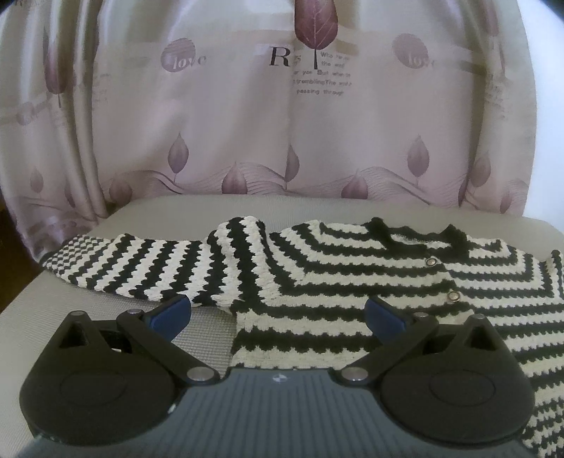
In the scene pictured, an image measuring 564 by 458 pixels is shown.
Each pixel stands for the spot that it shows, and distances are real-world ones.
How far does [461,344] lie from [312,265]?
25.0 centimetres

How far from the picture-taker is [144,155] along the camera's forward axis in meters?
0.510

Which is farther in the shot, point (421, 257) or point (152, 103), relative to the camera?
point (152, 103)

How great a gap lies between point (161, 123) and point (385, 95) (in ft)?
1.517

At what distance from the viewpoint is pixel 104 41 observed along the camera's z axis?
33.6 cm

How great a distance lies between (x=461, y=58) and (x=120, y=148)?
0.775 meters

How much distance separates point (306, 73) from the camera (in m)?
0.383

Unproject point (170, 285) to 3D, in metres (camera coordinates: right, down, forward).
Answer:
(-0.122, 0.060, 0.278)

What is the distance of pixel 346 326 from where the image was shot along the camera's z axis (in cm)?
21.7

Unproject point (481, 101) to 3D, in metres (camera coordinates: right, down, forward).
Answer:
(0.433, -0.281, 0.374)

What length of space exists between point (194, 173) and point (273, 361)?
1.546 feet

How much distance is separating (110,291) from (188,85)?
421 mm

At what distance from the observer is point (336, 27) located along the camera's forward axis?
1.105ft

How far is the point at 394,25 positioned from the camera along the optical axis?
35.0 centimetres

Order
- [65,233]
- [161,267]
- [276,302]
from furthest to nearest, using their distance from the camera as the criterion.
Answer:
1. [65,233]
2. [161,267]
3. [276,302]

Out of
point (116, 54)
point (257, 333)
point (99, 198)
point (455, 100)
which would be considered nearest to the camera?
point (257, 333)

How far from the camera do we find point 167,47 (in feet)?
1.320

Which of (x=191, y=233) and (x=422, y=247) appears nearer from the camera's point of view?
(x=422, y=247)

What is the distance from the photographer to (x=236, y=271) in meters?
0.293

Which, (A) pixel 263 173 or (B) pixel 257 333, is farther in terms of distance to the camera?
(A) pixel 263 173

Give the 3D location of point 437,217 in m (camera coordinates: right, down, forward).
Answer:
(0.323, -0.033, 0.456)

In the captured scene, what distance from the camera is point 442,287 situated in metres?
0.256

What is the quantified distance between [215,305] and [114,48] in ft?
1.775
